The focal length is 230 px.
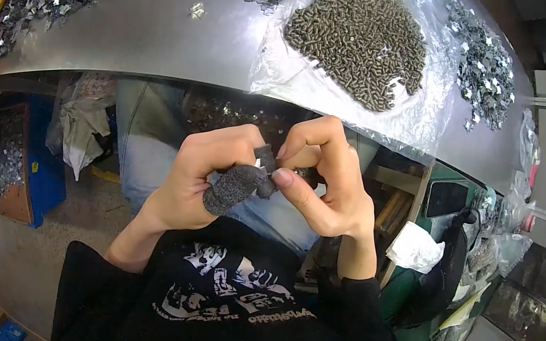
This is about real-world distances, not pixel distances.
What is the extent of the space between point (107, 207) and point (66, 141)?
1.904 feet

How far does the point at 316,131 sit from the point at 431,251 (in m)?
0.41

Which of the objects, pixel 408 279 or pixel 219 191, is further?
pixel 408 279

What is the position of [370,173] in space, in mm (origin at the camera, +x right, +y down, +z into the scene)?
(265, 8, 591)

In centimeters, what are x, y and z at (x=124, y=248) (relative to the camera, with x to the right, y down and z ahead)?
(-19.8, 10.1, 24.7)

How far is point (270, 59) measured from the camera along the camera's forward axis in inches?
10.68

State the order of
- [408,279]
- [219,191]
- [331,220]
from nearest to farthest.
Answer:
[219,191] < [331,220] < [408,279]

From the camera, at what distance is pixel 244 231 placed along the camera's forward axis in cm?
43.2

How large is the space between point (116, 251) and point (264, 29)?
0.37 metres

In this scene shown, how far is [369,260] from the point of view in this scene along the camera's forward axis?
313 millimetres

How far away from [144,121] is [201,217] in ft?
1.03

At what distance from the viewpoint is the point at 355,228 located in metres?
0.23

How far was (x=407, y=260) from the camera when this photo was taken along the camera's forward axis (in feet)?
1.25

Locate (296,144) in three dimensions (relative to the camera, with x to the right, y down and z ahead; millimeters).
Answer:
(16, -18, 156)

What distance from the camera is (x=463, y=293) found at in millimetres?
434

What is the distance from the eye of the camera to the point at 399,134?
0.32 m

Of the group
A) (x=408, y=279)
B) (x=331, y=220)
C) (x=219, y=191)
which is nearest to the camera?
(x=219, y=191)

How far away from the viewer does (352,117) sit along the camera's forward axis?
301mm

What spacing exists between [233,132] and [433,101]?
36.4 centimetres

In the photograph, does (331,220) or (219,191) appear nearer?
(219,191)

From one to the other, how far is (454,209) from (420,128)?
0.23 metres

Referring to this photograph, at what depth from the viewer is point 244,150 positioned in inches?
6.19
